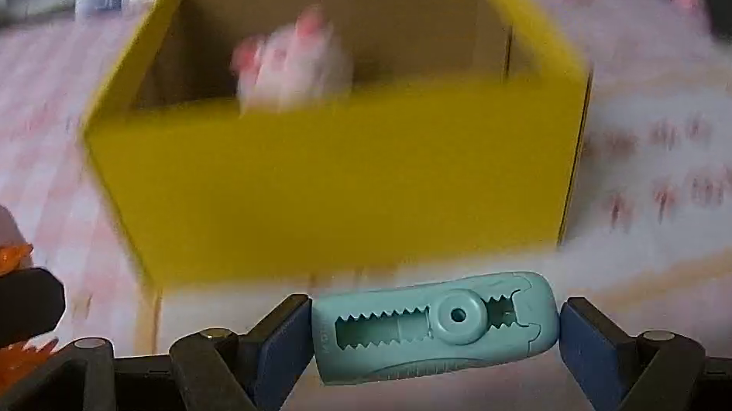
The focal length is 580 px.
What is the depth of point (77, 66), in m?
0.537
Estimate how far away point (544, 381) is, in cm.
27.6
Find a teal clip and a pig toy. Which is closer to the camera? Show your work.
Teal clip: at (437, 337), depth ≈ 12.9 cm
Pig toy: at (293, 66), depth ≈ 37.2 cm
Comparison: 12.9 < 37.2
Answer: teal clip
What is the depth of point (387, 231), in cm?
30.1
